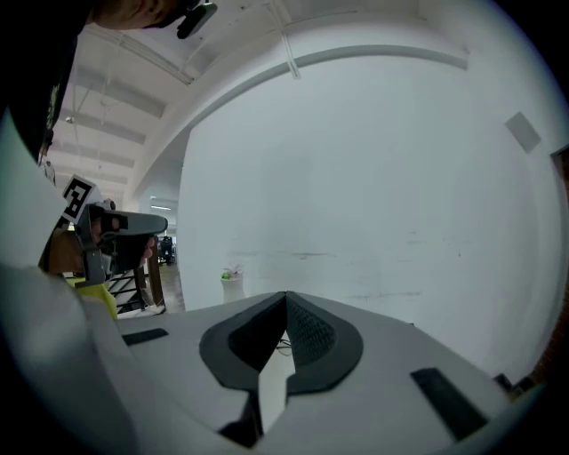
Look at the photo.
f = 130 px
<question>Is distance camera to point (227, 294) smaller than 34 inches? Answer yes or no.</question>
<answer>yes</answer>
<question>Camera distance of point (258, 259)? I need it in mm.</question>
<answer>547 millimeters or so.</answer>
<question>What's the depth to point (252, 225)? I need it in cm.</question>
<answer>The depth is 56.9 centimeters.</answer>
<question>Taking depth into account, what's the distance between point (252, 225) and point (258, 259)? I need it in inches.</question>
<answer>Close to 5.9 inches.</answer>
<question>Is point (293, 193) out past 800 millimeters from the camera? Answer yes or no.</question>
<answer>no</answer>
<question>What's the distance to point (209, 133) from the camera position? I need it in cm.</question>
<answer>About 78.5 centimeters from the camera.</answer>
